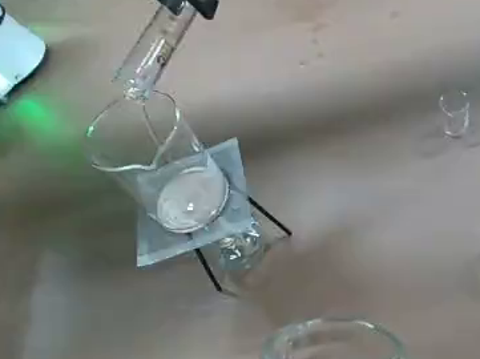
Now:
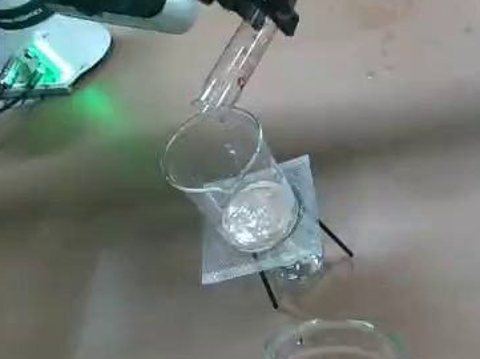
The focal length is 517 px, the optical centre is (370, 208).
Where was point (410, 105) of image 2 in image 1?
[341, 89]
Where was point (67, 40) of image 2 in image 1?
out of view
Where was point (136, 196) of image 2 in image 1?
[77, 197]
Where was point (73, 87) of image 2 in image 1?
[9, 97]
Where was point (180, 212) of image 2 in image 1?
[117, 207]
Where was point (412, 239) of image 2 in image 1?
[347, 214]
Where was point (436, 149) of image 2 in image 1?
[367, 128]
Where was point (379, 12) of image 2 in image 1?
[309, 4]
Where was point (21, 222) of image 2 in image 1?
out of view
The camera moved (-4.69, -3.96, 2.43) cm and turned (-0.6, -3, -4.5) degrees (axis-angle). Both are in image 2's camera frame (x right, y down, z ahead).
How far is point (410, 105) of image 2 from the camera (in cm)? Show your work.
In image 1: (341, 89)
Lens distortion: small
With the camera's turn undone = (341, 89) rotated by (0.6, 3, 4.5) degrees = (378, 83)
Parallax in x = 378 - 410 = -32 px
Pixels from centre = 378 - 370 = 8 px
Depth = (focal length * move right - pixels from centre * move ahead) / parallax = (517 * (-4.69) - 8 * 2.43) / (-32) = (-2424.73 - 19.44) / (-32) = -2444.17 / (-32) = 76.4 cm
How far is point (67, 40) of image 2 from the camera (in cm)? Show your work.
In image 1: out of view, so can't triangulate
Depth by eye ≈ 88.9 cm
